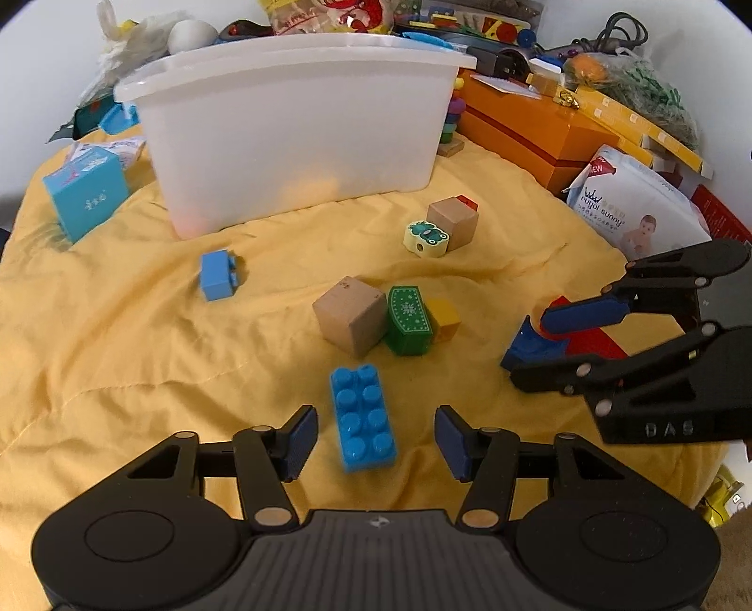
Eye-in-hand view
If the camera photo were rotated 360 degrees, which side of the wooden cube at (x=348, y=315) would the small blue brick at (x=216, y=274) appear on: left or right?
left
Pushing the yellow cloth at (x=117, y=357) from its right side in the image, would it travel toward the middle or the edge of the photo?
the edge
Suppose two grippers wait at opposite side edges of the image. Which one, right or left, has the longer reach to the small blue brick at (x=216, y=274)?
right
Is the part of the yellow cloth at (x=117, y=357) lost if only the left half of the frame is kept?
no
